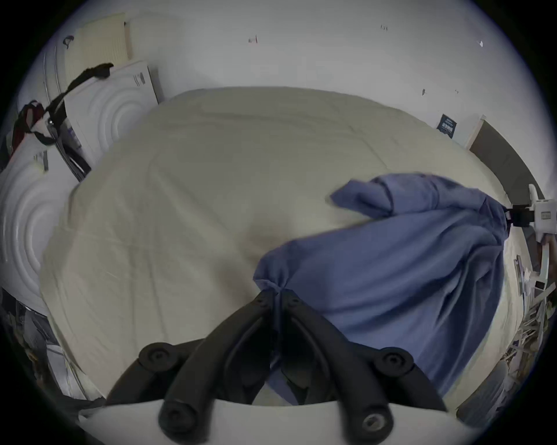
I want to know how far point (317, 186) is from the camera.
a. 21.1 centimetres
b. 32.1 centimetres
a

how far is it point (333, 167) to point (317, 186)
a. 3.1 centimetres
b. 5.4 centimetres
b

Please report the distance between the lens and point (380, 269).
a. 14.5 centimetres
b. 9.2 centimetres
a

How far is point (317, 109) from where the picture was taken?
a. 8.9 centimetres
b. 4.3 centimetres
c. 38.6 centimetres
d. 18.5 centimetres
c

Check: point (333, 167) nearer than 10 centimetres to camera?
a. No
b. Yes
a

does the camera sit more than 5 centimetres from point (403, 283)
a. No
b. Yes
b

